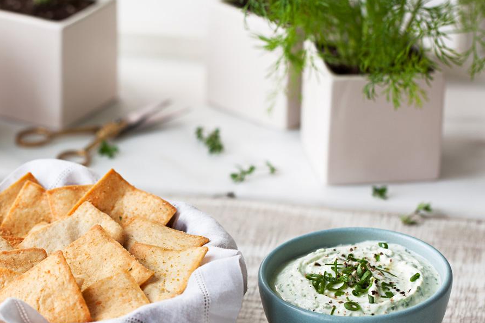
Prompt: Camera-wise, the metal scissors or the basket of pita chips at (x=63, y=279), which is closer?
Response: The basket of pita chips

